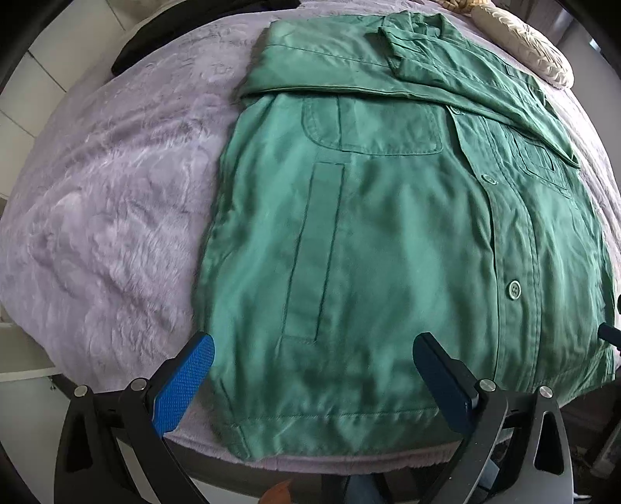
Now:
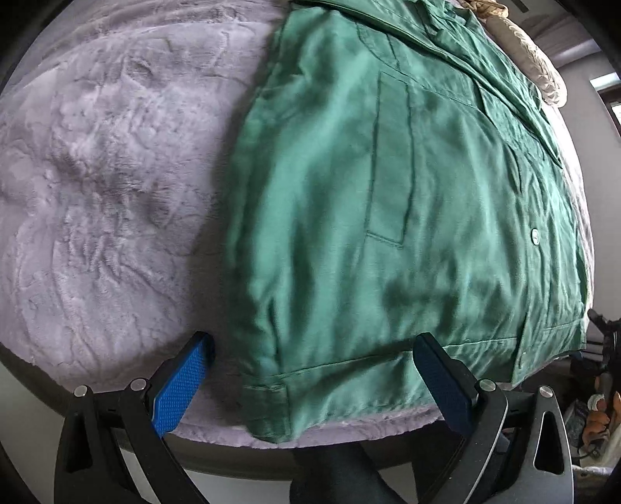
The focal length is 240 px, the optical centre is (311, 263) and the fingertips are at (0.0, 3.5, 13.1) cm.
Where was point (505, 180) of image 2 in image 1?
[467, 237]
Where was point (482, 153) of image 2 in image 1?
[432, 217]
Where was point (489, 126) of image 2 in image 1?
[451, 172]
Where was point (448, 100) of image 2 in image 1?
[395, 163]
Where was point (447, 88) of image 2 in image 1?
[406, 140]
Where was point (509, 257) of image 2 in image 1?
[461, 329]
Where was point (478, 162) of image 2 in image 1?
[422, 233]
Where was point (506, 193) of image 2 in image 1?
[467, 254]
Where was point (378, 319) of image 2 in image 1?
[299, 393]
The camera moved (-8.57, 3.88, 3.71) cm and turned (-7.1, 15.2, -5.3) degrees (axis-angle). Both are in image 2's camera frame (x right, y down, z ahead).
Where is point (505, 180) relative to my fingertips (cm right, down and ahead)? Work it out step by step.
Same point in image 1: (467, 237)
Lens distortion: too large to triangulate
Depth ≈ 15.0 cm
Right of the camera ≈ 17.2 cm
Down from the camera ≈ -7.4 cm
Offset = (right, down, depth) − fingertips = (17.2, -7.4, 15.0) − (0.0, 3.5, 13.1) = (17.2, -10.9, 1.9) cm
If I closed now, would that point be between the fingertips? no
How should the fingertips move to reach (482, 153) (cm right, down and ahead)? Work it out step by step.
Same point in image 1: (432, 217)
Lens distortion: too large to triangulate
Depth ≈ 14.2 cm
Right of the camera ≈ 13.9 cm
Down from the camera ≈ -9.0 cm
Offset = (right, down, depth) − fingertips = (13.9, -9.0, 14.2) − (0.0, 3.5, 13.1) = (13.9, -12.5, 1.1) cm
If I closed now, would that point be between the fingertips? no
